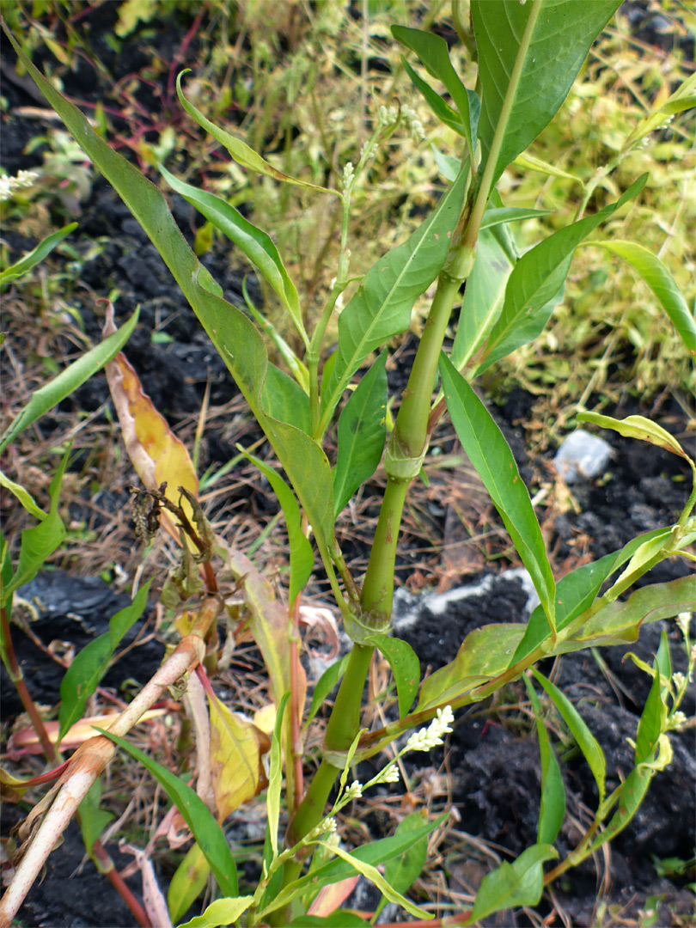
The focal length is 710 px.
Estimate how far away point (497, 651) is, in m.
0.19
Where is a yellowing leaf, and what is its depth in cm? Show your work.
Location: (149, 436)
Endpoints: (107, 308), (178, 538)
Apparent size = sqrt((178 - 107)^2 + (538 - 308)^2) = 241 px
Actual size: about 8.2 cm
Distance from the camera = focal length * actual size / apparent size = 710 * 8.2 / 241 = 24.2 cm
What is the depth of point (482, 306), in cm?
20.9
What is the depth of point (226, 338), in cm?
15.5
